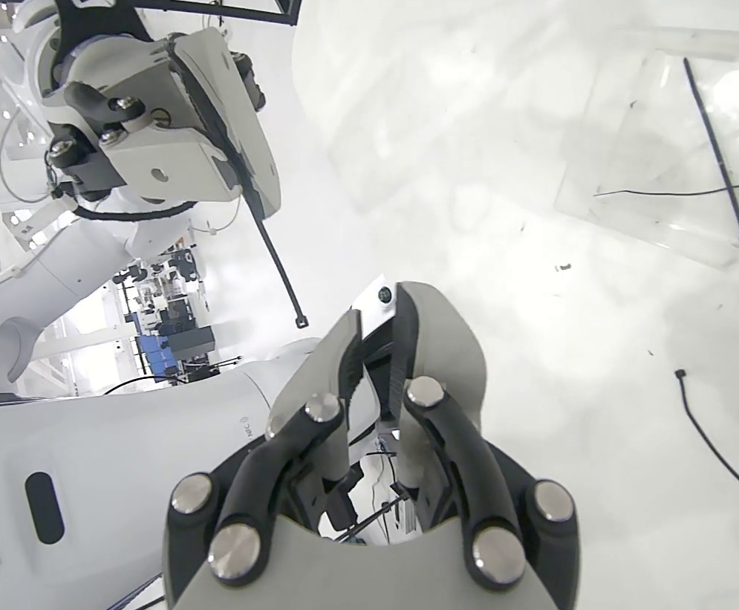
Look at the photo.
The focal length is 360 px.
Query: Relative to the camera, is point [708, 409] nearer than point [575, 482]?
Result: Yep.
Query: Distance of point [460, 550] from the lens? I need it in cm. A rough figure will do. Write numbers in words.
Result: Six centimetres.
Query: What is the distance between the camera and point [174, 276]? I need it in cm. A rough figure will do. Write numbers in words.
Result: Four hundred twenty centimetres.
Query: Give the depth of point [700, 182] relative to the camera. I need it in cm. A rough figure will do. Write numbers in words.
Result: Eighteen centimetres.
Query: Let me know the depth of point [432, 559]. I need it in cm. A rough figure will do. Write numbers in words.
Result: Six centimetres.
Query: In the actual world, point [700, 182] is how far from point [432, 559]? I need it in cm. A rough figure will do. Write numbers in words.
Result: Twenty-three centimetres.
